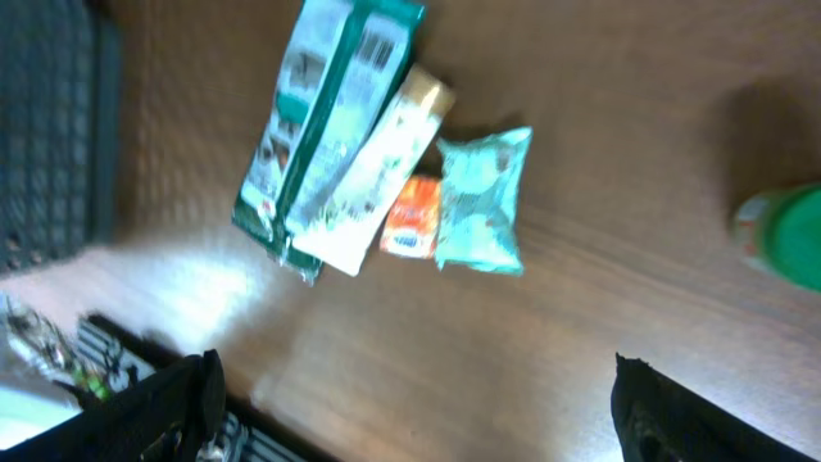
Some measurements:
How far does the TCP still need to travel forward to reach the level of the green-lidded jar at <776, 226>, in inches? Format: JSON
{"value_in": 6.3}

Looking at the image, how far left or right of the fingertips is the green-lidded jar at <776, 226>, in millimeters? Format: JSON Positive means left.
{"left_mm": -225}

